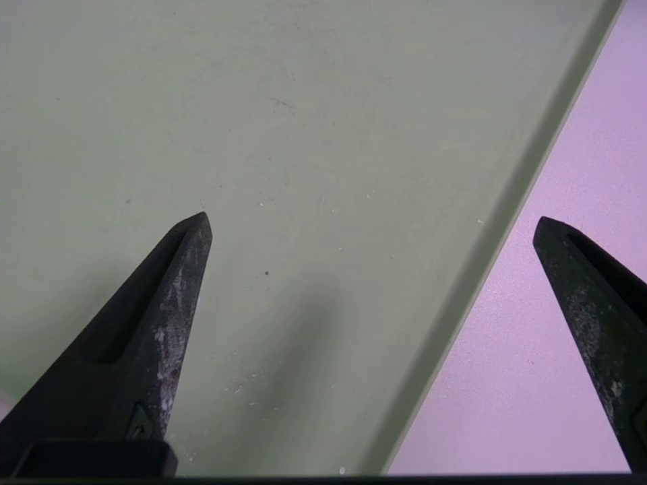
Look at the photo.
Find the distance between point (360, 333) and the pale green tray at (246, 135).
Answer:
104 mm
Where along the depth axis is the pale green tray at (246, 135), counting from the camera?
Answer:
199 mm
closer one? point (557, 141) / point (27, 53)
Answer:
point (27, 53)
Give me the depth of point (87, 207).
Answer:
181 mm
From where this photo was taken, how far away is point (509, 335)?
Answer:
213 mm
